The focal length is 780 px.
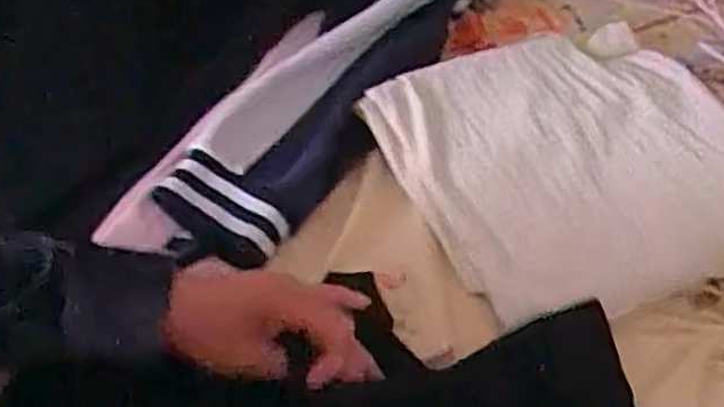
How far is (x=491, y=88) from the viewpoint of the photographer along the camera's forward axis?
0.65 metres

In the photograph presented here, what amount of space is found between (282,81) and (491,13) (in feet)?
0.95

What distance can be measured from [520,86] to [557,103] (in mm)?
34

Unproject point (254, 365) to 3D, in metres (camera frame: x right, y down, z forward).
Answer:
(-0.062, 0.092, 0.447)

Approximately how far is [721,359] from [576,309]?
108 millimetres

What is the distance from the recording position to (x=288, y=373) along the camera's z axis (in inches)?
17.66

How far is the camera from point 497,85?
65.6 cm

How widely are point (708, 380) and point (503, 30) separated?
420 mm

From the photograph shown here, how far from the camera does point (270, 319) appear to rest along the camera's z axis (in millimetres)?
442

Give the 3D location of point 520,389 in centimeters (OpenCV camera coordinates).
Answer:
(9.0, 10.6, 45.9)

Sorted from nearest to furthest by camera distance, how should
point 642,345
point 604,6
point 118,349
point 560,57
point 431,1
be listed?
point 118,349 → point 642,345 → point 560,57 → point 431,1 → point 604,6

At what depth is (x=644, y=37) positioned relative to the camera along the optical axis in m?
0.80

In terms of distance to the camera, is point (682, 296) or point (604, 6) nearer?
point (682, 296)

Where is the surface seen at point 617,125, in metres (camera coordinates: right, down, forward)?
(0.202, -0.063, 0.623)

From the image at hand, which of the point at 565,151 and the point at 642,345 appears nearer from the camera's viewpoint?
the point at 642,345

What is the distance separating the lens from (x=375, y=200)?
22.22 inches

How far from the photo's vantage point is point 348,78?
683 millimetres

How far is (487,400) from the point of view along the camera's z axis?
459 mm

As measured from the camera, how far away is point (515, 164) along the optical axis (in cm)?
57.9

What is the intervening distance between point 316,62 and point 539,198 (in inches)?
8.72

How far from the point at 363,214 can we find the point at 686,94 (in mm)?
293

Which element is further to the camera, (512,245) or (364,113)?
(364,113)

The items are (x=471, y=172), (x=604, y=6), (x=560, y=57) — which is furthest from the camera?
(x=604, y=6)
